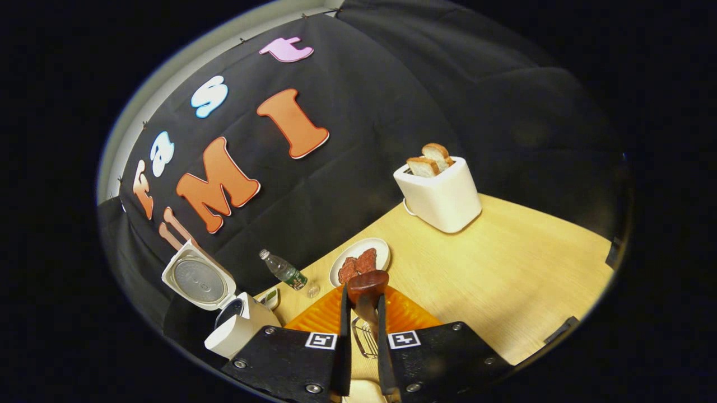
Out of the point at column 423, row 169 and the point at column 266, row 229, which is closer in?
the point at column 423, row 169

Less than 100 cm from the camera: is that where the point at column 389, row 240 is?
yep

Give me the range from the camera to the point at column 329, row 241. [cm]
67.2 cm

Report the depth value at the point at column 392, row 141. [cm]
59.1 cm

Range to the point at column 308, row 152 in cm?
56.3 cm

